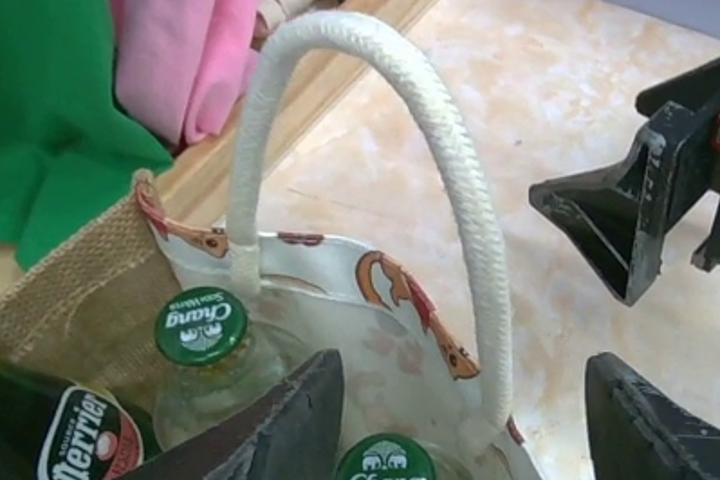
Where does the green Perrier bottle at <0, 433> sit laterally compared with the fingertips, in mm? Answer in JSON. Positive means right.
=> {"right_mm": -136}
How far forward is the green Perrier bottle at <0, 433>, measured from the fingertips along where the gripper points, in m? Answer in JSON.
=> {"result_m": 0.015}
